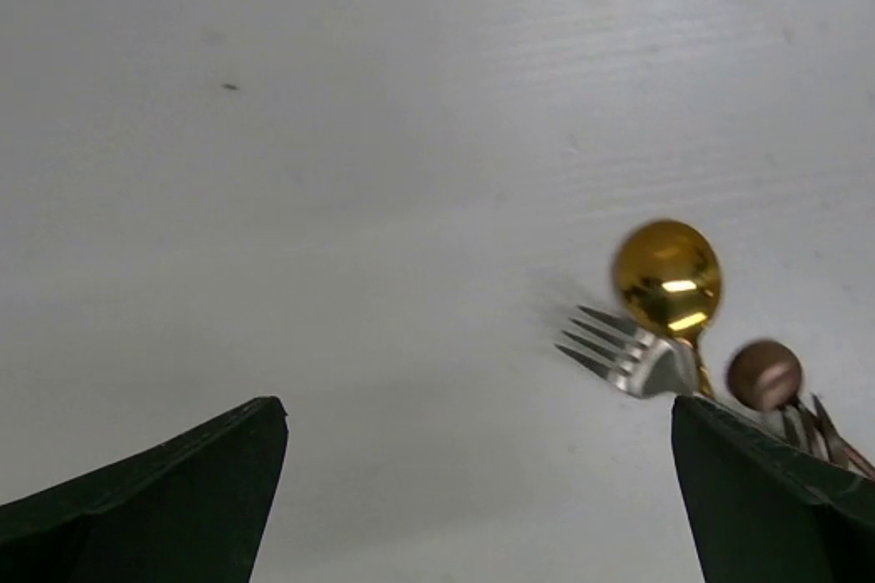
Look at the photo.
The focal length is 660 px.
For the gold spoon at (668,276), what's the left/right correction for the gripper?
7.2 cm right
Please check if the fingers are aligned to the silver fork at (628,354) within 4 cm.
no
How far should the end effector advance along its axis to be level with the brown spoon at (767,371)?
7.9 cm
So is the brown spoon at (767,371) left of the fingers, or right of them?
right
